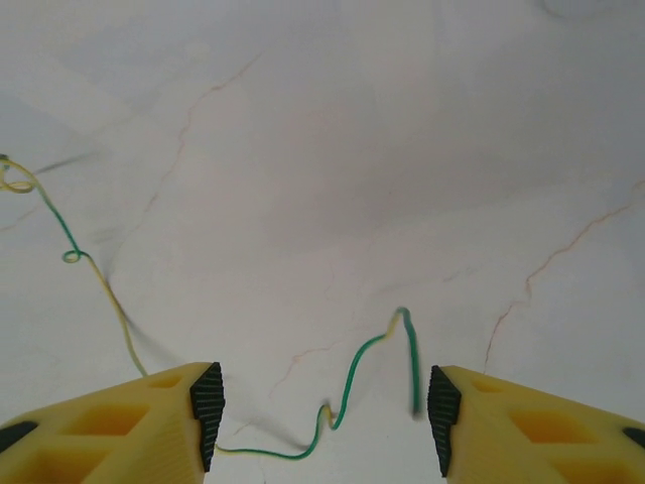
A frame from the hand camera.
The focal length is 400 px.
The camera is 23.6 centimetres above the tabletop.
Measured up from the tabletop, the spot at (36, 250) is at 0.0 centimetres.
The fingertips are 14.2 centimetres off the tabletop.
